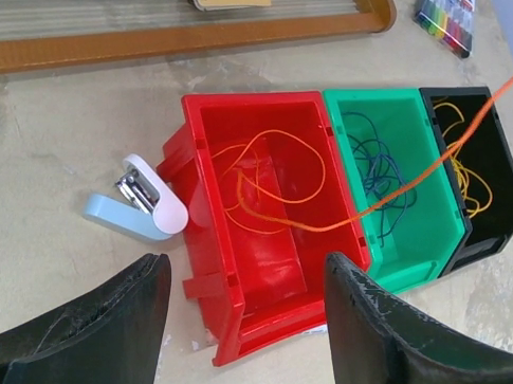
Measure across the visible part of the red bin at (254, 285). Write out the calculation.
Real size ~ 18.5 cm
Edges: (224, 95), (295, 333)
Apparent size = sqrt((295 - 224)**2 + (333 - 95)**2) = 248 px
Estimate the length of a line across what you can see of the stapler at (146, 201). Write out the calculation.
Real size ~ 4.5 cm
Edges: (120, 230), (163, 183)
Apparent size = sqrt((163 - 120)**2 + (230 - 183)**2) = 64 px
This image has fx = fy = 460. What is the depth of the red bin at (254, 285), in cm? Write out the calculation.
Depth = focal length * real size / apparent size = 460 * 18.5 / 248 = 34.3 cm
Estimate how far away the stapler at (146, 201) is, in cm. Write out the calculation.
Depth = focal length * real size / apparent size = 460 * 4.5 / 64 = 32.3 cm
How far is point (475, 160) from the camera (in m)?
0.511
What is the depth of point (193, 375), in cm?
33.0
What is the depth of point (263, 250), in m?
0.387
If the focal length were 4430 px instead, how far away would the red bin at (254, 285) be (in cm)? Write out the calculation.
Depth = focal length * real size / apparent size = 4430 * 18.5 / 248 = 330.5 cm
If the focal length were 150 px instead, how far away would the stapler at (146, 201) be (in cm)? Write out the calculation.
Depth = focal length * real size / apparent size = 150 * 4.5 / 64 = 10.5 cm
